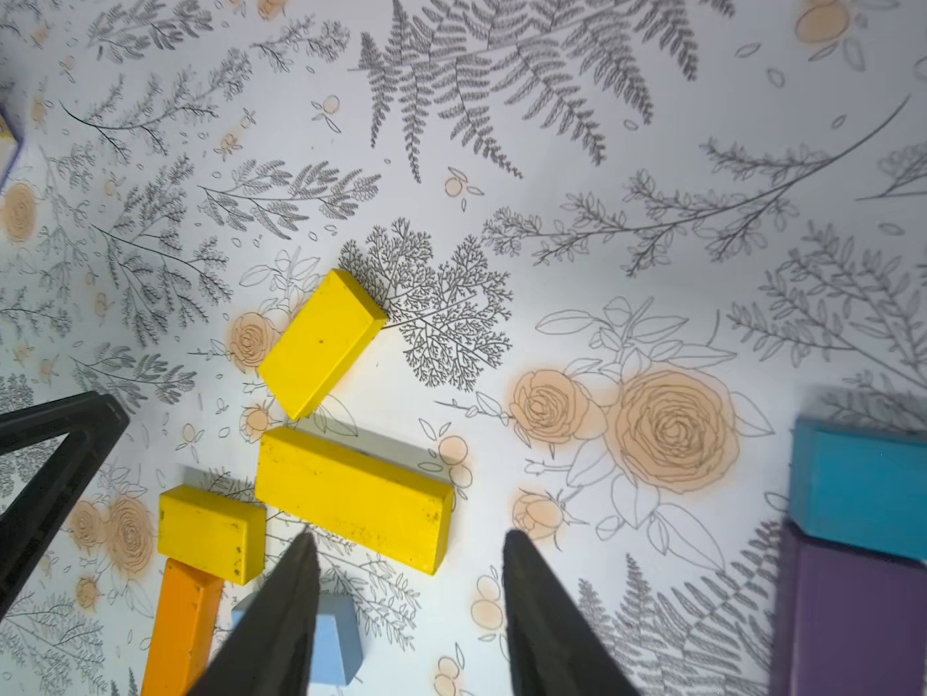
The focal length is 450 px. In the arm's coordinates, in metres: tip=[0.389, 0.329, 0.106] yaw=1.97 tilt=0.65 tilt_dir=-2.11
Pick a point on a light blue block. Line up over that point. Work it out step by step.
Light blue block: pixel (916, 498)
Going straight down, the gripper lands at: (496, 451)
Offset right in the image ≈ 0.114 m
Offset up in the image ≈ 0.004 m
Image right, in the arm's axes = (cos(yaw), sin(yaw)) = (cos(1.97), sin(1.97)) = (-0.389, 0.921)
Image up, in the arm's axes = (-sin(yaw), cos(yaw)) = (-0.921, -0.389)
Move = offset right × image right + offset up × image up = 0.114 × (-0.389, 0.921) + 0.004 × (-0.921, -0.389) = (-0.048, 0.103) m
New position = tip + move = (0.389, 0.329) + (-0.048, 0.103) = (0.341, 0.432) m
Distance to move = √((-0.048)² + 0.103²) = 0.114 m
Already lined up (within 0.02 m)? 0.114 ≥ 0.02, so no
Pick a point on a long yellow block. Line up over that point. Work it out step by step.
Long yellow block: pixel (351, 493)
Going straight down, the gripper lands at: (496, 451)
Offset right in the image ≈ -0.056 m
Offset up in the image ≈ -0.020 m
Image right, in the arm's axes = (cos(yaw), sin(yaw)) = (cos(1.97), sin(1.97)) = (-0.389, 0.921)
Image up, in the arm's axes = (-sin(yaw), cos(yaw)) = (-0.921, -0.389)
Move = offset right × image right + offset up × image up = -0.056 × (-0.389, 0.921) + (-0.020) × (-0.921, -0.389) = (0.040, -0.044) m
New position = tip + move = (0.389, 0.329) + (0.040, -0.044) = (0.429, 0.285) m
Distance to move = √(0.040² + (-0.044)²) = 0.059 m
Already lined up (within 0.02 m)? 0.059 ≥ 0.02, so no
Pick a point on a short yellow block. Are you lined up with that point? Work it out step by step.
Short yellow block: pixel (210, 526)
Going straight down, the gripper lands at: (496, 451)
Offset right in the image ≈ -0.136 m
Offset up in the image ≈ -0.046 m
Image right, in the arm's axes = (cos(yaw), sin(yaw)) = (cos(1.97), sin(1.97)) = (-0.389, 0.921)
Image up, in the arm's axes = (-sin(yaw), cos(yaw)) = (-0.921, -0.389)
Move = offset right × image right + offset up × image up = -0.136 × (-0.389, 0.921) + (-0.046) × (-0.921, -0.389) = (0.095, -0.107) m
New position = tip + move = (0.389, 0.329) + (0.095, -0.107) = (0.484, 0.222) m
Distance to move = √(0.095² + (-0.107)²) = 0.143 m
Lined up (within 0.02 m)? 0.143 ≥ 0.02, so no
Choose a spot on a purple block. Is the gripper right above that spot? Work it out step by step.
Purple block: pixel (854, 598)
Going straight down, the gripper lands at: (496, 451)
Offset right in the image ≈ 0.102 m
Offset up in the image ≈ -0.023 m
Image right, in the arm's axes = (cos(yaw), sin(yaw)) = (cos(1.97), sin(1.97)) = (-0.389, 0.921)
Image up, in the arm's axes = (-sin(yaw), cos(yaw)) = (-0.921, -0.389)
Move = offset right × image right + offset up × image up = 0.102 × (-0.389, 0.921) + (-0.023) × (-0.921, -0.389) = (-0.018, 0.103) m
New position = tip + move = (0.389, 0.329) + (-0.018, 0.103) = (0.371, 0.432) m
Distance to move = √((-0.018)² + 0.103²) = 0.105 m
Lined up (within 0.02 m)? 0.105 ≥ 0.02, so no
